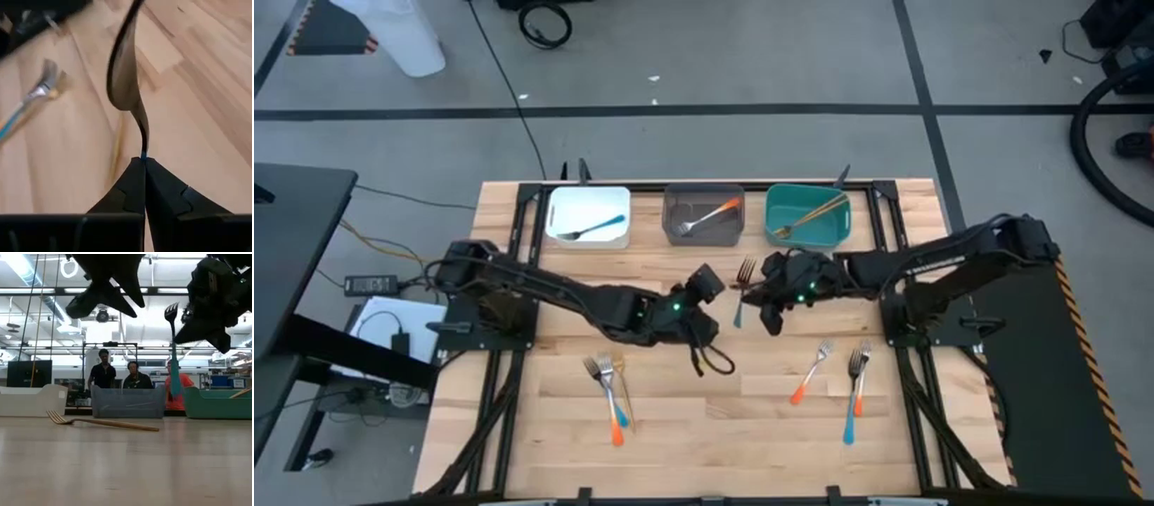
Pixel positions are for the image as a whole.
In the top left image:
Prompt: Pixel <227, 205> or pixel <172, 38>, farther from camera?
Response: pixel <172, 38>

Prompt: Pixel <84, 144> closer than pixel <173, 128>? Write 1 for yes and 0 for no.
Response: 0

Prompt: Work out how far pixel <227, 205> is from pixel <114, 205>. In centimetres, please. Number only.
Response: 18.5

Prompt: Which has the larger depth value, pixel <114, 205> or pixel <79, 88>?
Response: pixel <79, 88>

